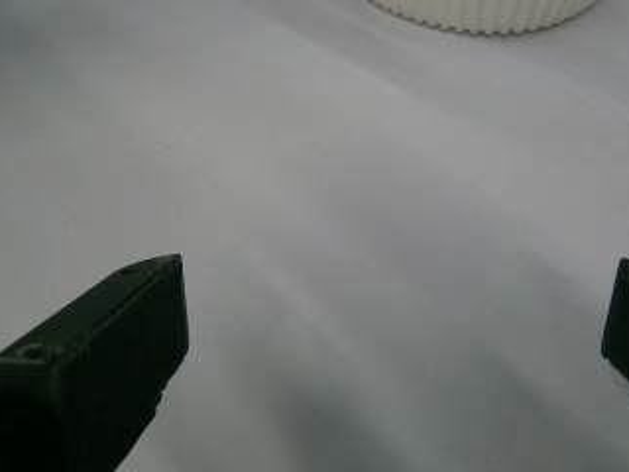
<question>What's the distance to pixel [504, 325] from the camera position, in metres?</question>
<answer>From the viewpoint of this photo, pixel [504, 325] is 0.119 m away.</answer>
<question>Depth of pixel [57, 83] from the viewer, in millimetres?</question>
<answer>The estimated depth of pixel [57, 83] from the camera is 231 mm.</answer>
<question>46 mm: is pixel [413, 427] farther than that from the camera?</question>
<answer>Yes.</answer>
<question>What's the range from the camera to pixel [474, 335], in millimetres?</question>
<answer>Pixel [474, 335] is at a depth of 119 mm.</answer>
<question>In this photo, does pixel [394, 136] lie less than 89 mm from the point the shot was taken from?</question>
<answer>No.</answer>
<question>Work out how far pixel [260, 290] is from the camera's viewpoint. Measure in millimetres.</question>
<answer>The range from the camera to pixel [260, 290] is 140 mm.</answer>
